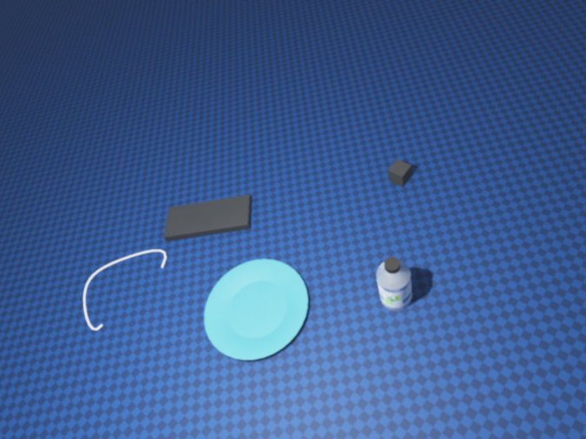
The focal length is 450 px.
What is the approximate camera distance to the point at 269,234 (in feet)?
3.720

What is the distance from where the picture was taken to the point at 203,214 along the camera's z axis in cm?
119.3

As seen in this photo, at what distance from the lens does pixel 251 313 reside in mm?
1018

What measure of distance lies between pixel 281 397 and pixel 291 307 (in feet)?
0.615

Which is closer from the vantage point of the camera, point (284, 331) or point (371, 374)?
point (371, 374)

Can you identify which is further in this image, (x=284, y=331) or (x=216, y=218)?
(x=216, y=218)

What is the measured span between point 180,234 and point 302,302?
38.8 cm

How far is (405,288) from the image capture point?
87.0 centimetres

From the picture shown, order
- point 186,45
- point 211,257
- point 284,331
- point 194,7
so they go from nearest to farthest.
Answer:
point 284,331 < point 211,257 < point 186,45 < point 194,7

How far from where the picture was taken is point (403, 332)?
2.991 ft

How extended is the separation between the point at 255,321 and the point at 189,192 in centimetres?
46.0

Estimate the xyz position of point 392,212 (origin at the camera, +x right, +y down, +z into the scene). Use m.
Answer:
(0.243, -0.017, 1.083)

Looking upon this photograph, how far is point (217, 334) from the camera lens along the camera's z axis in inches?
39.32

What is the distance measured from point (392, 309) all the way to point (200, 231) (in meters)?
0.525

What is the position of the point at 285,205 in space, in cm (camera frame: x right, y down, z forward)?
(-1.9, -3.7, 117.6)

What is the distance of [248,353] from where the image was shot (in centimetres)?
95.4

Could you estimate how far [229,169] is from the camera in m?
1.299
